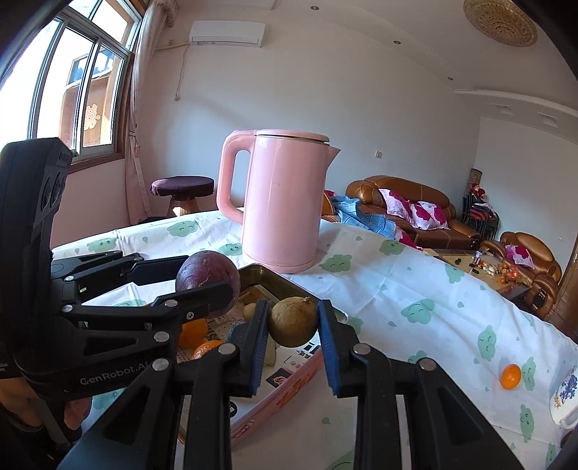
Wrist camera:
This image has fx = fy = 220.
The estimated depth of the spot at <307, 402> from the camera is 169 mm.
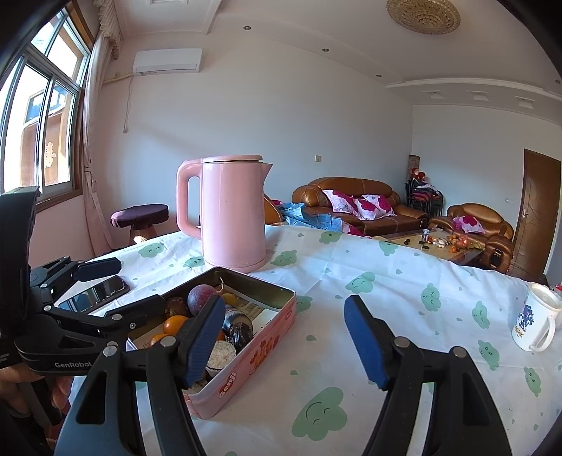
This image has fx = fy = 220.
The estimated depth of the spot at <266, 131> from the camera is 2447 mm.
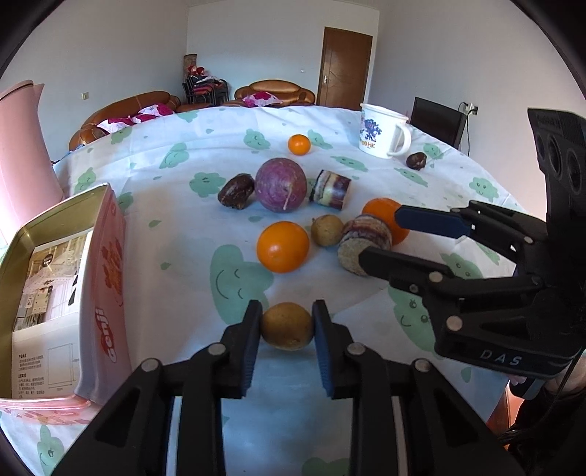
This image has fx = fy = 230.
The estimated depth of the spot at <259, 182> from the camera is 188 mm.
